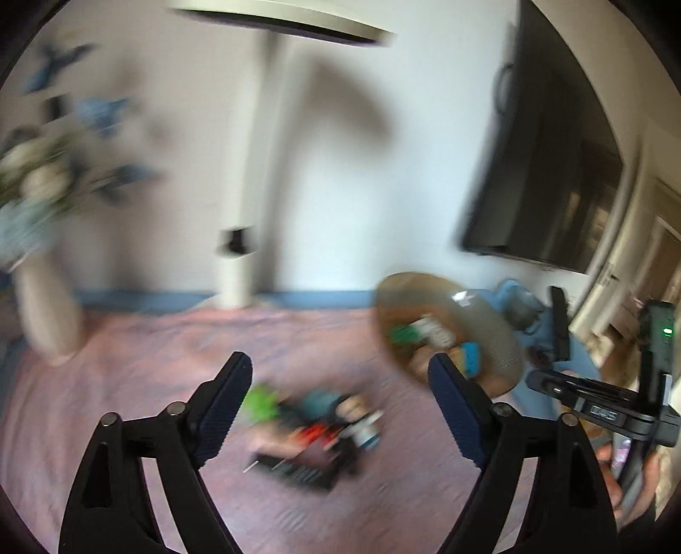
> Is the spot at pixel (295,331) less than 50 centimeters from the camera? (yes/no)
Yes
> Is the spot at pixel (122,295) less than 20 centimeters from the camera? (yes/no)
No
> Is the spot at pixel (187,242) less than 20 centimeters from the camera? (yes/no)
No
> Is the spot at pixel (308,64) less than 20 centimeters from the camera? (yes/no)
No
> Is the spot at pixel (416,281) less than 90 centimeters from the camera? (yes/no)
Yes
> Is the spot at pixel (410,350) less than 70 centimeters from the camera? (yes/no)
Yes
